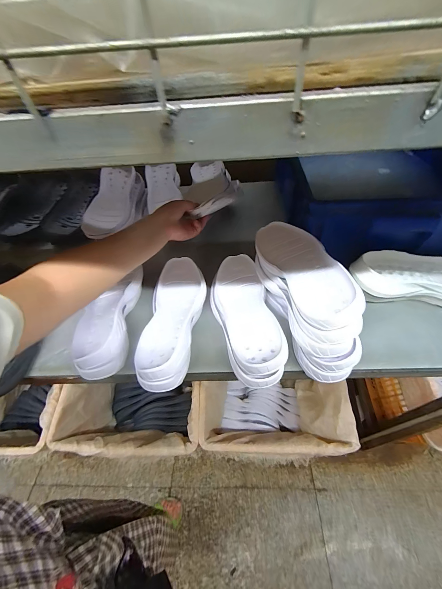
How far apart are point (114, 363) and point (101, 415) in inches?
31.18

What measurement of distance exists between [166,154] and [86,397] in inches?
39.93

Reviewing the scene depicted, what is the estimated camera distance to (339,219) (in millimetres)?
441

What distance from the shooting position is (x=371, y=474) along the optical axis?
1.096 m

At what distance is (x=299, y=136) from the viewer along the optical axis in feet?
0.440

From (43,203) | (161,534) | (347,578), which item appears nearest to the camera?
(161,534)

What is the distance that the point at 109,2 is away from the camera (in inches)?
3.96

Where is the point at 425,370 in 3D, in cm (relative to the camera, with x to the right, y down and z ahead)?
(34.4, 12.6, 41.2)

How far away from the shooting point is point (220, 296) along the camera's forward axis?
19.53 inches

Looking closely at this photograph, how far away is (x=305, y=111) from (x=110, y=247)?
34.7cm

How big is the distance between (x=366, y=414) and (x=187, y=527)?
91.5 centimetres

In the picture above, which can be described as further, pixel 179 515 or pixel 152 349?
pixel 179 515

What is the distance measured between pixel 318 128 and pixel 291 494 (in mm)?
1329

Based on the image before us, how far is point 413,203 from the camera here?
0.411 meters

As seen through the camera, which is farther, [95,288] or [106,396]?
[106,396]

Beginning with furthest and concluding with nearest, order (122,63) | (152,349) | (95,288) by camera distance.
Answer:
(152,349), (95,288), (122,63)

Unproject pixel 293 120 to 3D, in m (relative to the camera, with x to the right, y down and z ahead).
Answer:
(0.038, -0.092, 0.128)

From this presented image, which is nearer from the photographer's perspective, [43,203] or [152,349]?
[152,349]

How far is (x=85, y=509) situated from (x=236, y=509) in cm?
82.9

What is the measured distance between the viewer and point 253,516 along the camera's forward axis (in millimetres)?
1019

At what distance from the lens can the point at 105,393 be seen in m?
1.081

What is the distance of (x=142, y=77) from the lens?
121mm

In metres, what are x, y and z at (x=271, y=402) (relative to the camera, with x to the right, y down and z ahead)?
(0.215, 0.453, 1.049)
